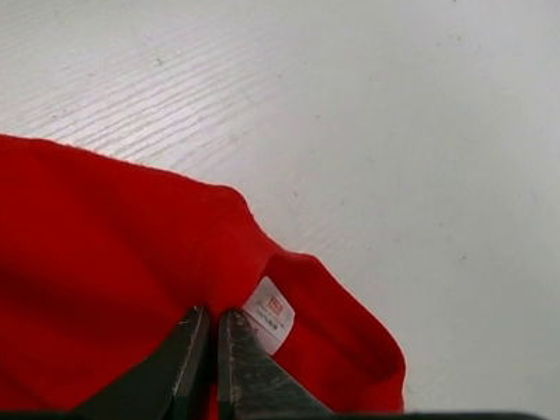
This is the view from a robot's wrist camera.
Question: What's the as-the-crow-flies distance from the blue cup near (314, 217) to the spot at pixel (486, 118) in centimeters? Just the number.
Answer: not in the image

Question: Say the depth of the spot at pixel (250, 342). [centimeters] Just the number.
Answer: 11.2

